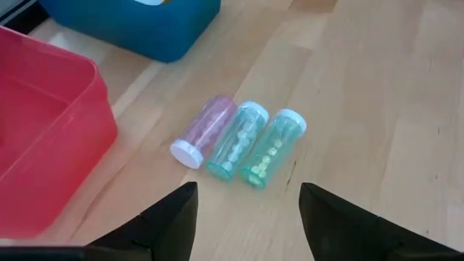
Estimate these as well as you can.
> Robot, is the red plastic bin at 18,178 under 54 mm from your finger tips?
No
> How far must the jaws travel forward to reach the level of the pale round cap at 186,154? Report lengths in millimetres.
92 mm
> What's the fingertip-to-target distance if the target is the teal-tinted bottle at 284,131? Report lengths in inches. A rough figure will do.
4 in
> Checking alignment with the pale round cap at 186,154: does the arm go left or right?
Left
